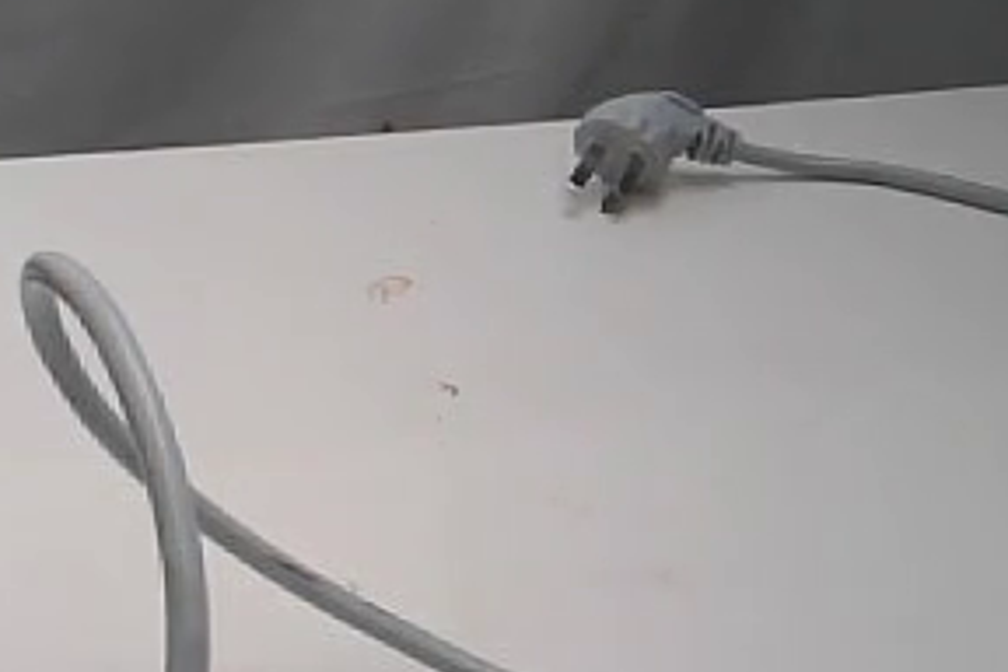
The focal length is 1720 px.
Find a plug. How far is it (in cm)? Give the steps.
Position in the image: (635, 138)
Opposite edges: (571, 174), (709, 113)
Span in the image = √((709 − 571)² + (174 − 113)²) = 151 px
Actual span ≈ 5.4 cm
Depth = focal length × actual span / span in the image = 1720 × 5.4 / 151 = 61.5 cm
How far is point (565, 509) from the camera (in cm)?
46.6
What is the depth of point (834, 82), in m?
0.99
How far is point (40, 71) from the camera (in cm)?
96.5
